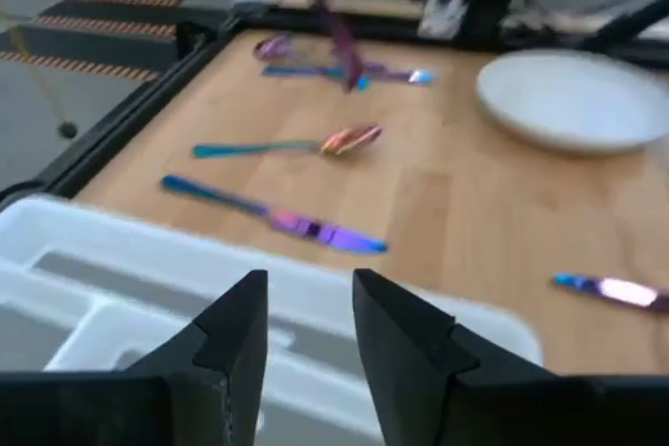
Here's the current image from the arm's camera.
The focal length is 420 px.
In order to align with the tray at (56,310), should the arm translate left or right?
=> left
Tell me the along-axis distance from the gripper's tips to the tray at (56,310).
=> approximately 162 mm
